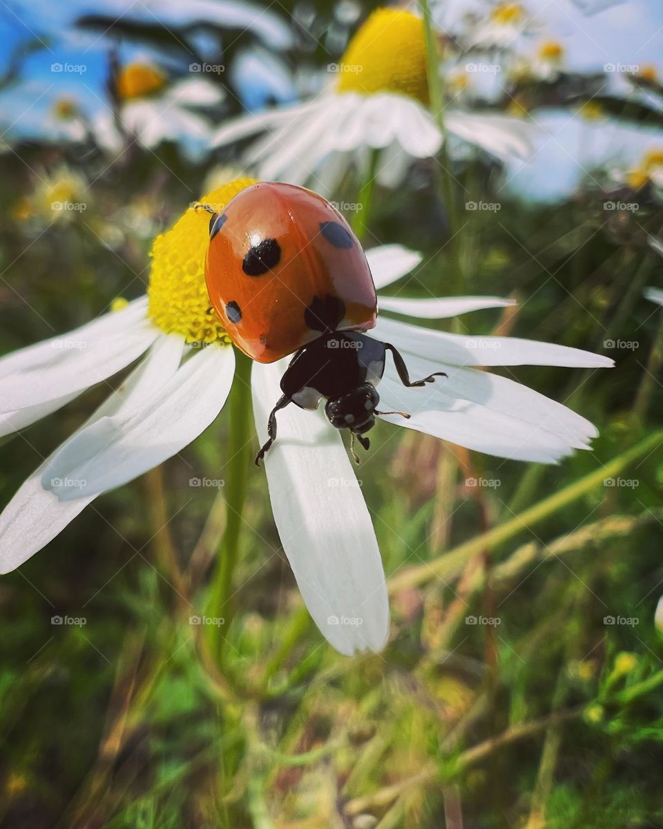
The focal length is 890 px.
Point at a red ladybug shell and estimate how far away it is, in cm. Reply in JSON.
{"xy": [286, 270], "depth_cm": 3.0}
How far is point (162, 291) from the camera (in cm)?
3.3
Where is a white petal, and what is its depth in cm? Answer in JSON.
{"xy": [322, 522], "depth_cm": 2.8}
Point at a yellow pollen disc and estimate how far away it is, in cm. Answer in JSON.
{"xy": [187, 271], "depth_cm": 3.2}
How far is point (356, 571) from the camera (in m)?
0.027
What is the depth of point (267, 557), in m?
0.048
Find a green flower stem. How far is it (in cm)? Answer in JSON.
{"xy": [232, 501], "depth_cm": 3.1}
